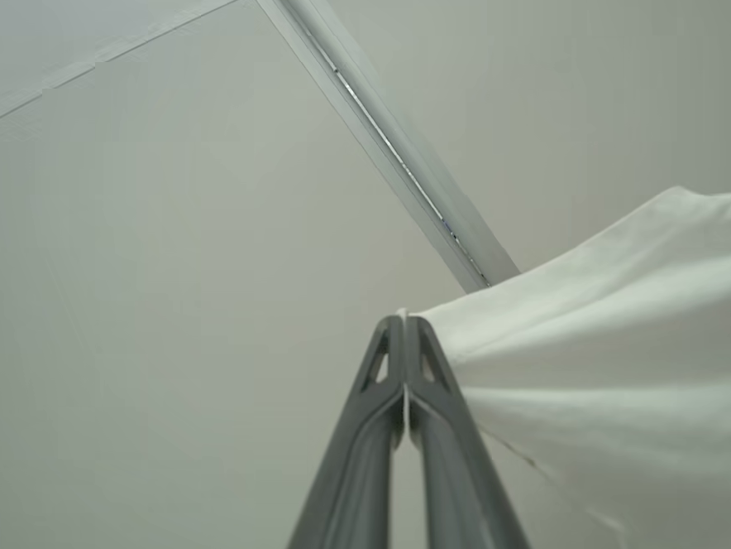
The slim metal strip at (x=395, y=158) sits 50.6cm from the camera.
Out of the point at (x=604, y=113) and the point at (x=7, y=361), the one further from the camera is the point at (x=604, y=113).
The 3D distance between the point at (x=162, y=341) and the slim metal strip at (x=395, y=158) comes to 33.8cm.
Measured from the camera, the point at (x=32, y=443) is 42.9cm away.
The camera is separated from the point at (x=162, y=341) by 45.6cm.
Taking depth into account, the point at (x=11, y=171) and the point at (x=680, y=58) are 88.4cm apart.
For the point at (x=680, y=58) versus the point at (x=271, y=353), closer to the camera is the point at (x=271, y=353).
